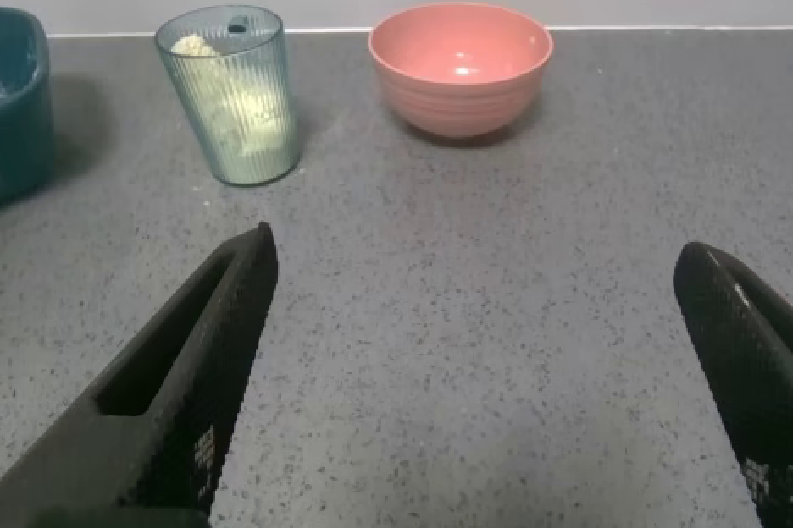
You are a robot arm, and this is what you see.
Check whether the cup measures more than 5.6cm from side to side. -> yes
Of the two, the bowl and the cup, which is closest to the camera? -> the cup
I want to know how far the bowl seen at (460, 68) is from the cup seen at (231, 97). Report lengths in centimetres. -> 22.5cm
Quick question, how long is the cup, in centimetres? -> 13.5cm
